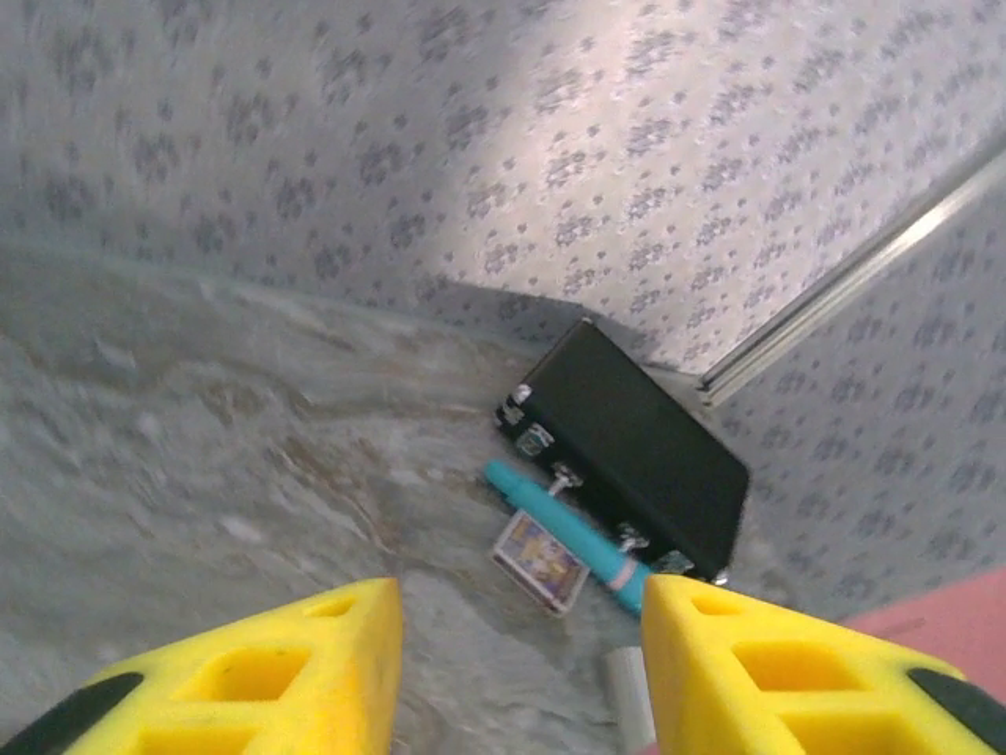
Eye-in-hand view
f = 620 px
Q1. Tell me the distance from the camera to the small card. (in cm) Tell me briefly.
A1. Estimated at 58 cm.

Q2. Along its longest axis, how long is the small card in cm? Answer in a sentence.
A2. I'd guess 9 cm.

